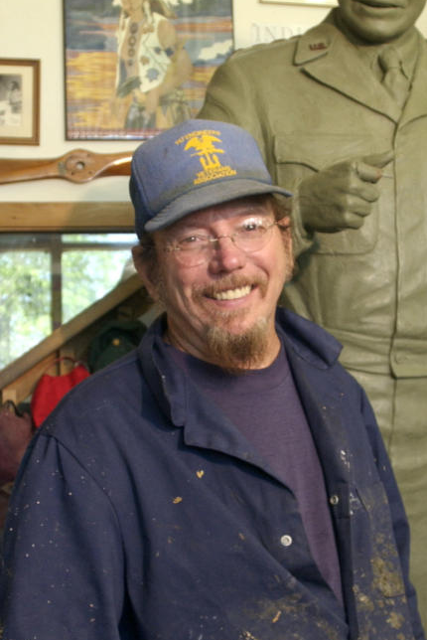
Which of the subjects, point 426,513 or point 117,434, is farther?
point 426,513

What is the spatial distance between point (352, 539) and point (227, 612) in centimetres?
23

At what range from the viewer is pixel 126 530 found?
1.31 metres

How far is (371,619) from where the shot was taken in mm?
1411

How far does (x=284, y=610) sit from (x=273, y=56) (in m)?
1.39

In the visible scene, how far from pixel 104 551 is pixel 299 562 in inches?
10.7

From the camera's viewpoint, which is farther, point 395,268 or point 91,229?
point 91,229

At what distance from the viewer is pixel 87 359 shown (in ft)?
11.2

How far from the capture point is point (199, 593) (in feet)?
4.26

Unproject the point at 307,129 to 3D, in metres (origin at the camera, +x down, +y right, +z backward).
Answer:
(-0.40, 0.20, -2.21)

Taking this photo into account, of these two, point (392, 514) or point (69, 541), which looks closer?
point (69, 541)

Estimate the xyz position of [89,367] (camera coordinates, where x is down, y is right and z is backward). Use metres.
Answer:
(0.16, -0.40, -3.35)

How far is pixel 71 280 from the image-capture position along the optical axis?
404cm

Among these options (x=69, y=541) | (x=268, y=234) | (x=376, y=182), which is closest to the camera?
(x=69, y=541)

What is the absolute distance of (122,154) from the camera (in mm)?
3928

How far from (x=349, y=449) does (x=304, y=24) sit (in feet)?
9.54

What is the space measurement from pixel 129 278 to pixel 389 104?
1.33 m

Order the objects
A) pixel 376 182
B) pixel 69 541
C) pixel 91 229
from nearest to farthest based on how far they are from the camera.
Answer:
1. pixel 69 541
2. pixel 376 182
3. pixel 91 229

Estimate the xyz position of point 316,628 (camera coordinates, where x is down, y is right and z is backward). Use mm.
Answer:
(419, 140, -1348)

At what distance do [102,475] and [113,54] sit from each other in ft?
9.68

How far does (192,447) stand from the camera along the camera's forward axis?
4.48ft

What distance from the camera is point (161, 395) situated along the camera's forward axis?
139 centimetres

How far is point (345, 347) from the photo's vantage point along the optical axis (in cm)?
217
